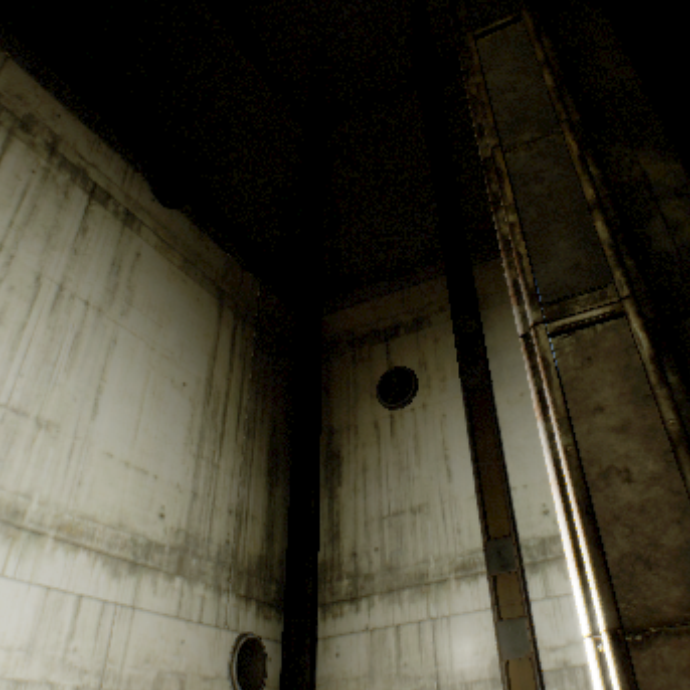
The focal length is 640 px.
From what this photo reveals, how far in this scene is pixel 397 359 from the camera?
12.4 meters

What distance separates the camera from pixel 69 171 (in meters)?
9.12

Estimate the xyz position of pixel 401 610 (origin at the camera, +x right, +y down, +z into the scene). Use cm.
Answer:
(90, 385, 1022)

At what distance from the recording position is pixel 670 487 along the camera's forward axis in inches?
113

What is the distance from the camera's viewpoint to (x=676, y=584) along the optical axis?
2.72 meters

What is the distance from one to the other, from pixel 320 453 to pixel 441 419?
2400 mm

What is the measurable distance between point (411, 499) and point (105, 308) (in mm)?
5576

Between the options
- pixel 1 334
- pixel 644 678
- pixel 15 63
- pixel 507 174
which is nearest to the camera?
pixel 644 678

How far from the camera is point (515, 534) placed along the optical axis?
31.7ft

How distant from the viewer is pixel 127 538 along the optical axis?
28.2ft

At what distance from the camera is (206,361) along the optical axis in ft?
35.4

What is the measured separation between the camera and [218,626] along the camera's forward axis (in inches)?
379

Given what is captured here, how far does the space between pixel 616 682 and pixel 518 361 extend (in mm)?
8675

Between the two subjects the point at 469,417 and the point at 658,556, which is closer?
the point at 658,556

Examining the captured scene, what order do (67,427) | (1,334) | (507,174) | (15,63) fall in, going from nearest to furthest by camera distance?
(507,174)
(1,334)
(67,427)
(15,63)

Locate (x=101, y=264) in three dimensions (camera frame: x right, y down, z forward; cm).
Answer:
(-333, -119, 925)

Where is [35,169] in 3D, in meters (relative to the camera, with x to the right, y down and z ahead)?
(-4.00, -2.35, 8.60)

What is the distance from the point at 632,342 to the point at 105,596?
698cm

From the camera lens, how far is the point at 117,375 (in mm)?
9049

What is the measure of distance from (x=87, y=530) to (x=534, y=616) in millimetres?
5855

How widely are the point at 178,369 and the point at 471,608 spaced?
5.51 m

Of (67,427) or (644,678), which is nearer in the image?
(644,678)

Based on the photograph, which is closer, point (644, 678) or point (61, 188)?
point (644, 678)
